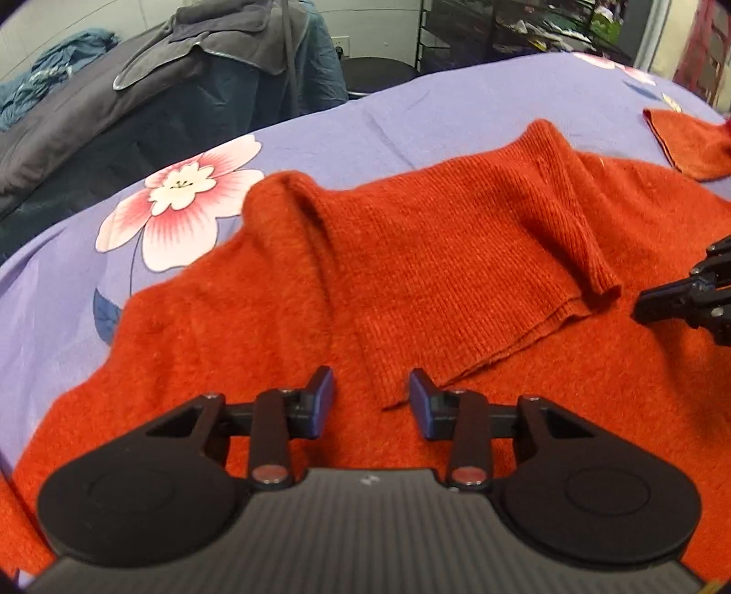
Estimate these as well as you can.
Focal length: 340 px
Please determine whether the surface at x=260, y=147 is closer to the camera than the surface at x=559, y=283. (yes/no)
no
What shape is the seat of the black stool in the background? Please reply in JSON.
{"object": "black stool seat", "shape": "round"}
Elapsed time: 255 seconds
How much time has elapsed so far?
255 seconds
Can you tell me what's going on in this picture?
A black gripper is held over an orange-red knit garment lying on a purple cloth printed with flowers, with another gripper reaching in from the right.
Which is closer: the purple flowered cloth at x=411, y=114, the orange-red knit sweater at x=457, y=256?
the orange-red knit sweater
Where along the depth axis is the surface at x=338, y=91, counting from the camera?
approx. 67.2 cm
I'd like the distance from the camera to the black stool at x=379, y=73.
approx. 82.9 cm
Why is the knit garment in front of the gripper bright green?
It isn't green; the knit garment is orange-red.
